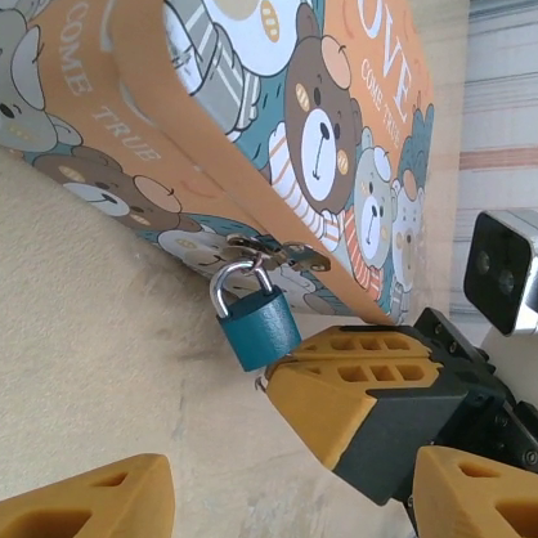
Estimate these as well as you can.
[INFO] the bear-printed box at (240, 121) relative to gripper: left by 0.4 in; up by 2.2 in; forward by 1.7 in
[INFO] the small teal padlock left/right of gripper: left
[INFO] gripper approach offset of the small teal padlock: 3.2 in
